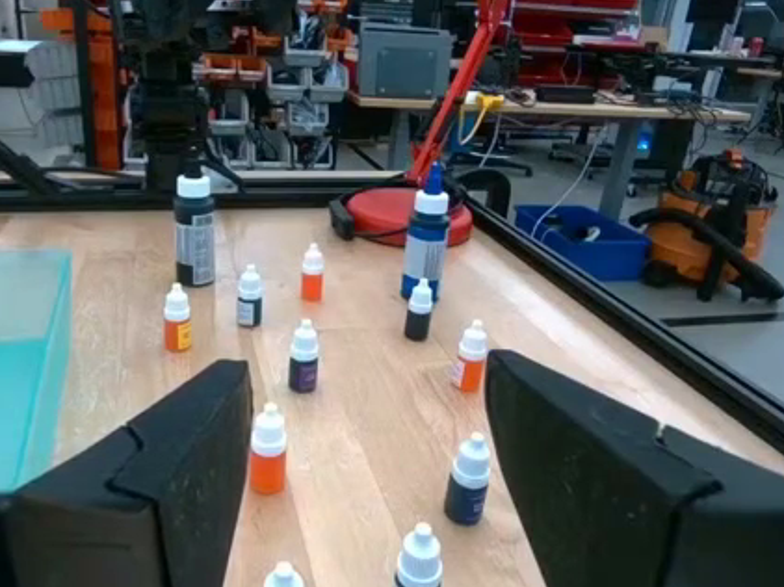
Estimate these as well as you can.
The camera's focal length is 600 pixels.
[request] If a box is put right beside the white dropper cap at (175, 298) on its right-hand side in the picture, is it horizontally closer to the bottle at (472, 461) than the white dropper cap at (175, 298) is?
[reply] Yes
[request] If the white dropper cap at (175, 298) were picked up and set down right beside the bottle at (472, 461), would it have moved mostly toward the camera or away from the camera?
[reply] Toward the camera
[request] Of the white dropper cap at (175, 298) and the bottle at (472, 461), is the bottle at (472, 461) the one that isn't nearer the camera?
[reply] No
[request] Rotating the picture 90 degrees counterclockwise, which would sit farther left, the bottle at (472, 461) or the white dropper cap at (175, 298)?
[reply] The white dropper cap
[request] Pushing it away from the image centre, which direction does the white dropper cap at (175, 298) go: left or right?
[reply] Left
